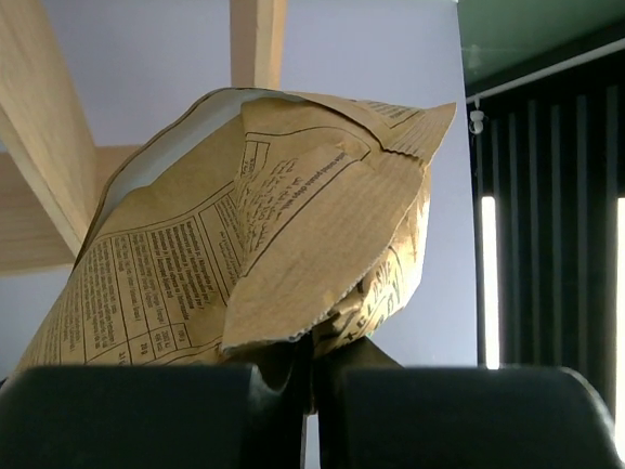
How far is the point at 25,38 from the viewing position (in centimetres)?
39.7

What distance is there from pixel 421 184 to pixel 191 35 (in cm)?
79.0

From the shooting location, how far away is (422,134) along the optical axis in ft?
0.387

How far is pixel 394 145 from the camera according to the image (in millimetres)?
111

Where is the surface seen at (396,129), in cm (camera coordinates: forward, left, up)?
(11.7, -2.3, 2.9)

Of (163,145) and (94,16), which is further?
(94,16)

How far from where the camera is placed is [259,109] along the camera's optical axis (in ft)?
0.423

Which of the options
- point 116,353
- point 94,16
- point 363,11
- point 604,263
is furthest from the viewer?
point 604,263

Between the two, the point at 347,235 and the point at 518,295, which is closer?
the point at 347,235

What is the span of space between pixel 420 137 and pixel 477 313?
90.7cm

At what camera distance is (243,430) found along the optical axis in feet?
0.109

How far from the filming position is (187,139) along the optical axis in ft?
0.504

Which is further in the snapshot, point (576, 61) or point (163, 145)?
point (576, 61)

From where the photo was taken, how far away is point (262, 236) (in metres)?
0.095

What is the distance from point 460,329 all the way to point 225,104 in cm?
89.7

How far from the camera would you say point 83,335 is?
0.118 m

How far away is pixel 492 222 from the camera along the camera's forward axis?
2.376 m

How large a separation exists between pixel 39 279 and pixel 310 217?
2.649 ft

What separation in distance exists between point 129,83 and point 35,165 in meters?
0.418

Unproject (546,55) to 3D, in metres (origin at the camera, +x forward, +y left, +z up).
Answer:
(1.755, -0.991, 0.757)

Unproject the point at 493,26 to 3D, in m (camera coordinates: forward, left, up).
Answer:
(1.609, -0.700, 0.804)

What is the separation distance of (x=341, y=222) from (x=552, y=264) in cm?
228.5

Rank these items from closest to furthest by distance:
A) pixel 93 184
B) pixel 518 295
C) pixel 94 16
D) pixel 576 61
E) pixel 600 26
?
1. pixel 93 184
2. pixel 94 16
3. pixel 600 26
4. pixel 576 61
5. pixel 518 295
